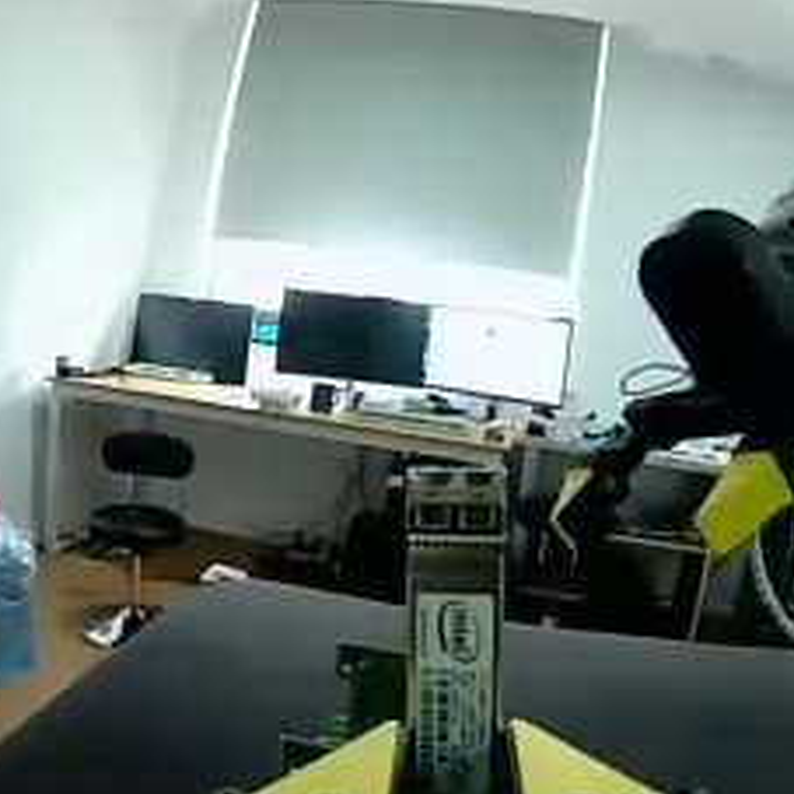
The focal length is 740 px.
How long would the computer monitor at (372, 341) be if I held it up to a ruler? ~23.0 inches
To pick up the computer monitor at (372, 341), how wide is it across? ~13.4 inches
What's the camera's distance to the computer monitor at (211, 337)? ~123.3 inches
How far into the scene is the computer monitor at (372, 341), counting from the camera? ~114.9 inches
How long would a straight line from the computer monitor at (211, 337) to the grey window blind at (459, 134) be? ~55.3 inches
